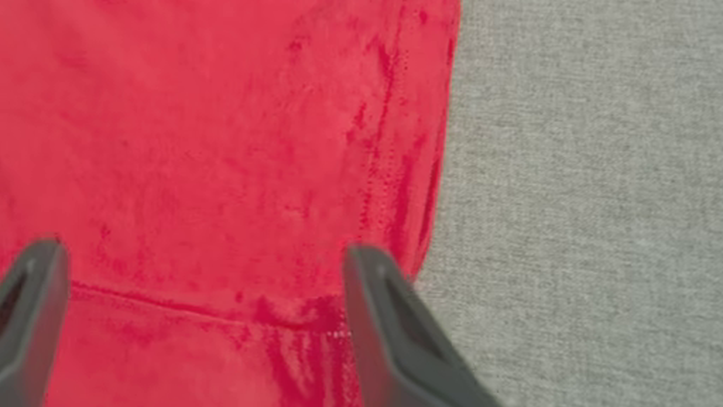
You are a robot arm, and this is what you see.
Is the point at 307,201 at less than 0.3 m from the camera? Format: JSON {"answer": true}
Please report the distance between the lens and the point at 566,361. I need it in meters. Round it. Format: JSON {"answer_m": 0.19}
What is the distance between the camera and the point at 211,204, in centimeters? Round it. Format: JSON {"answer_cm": 20}
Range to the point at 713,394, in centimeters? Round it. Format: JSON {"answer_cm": 19}
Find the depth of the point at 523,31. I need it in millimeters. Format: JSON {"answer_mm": 261}
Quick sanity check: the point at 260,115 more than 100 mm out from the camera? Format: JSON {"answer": true}
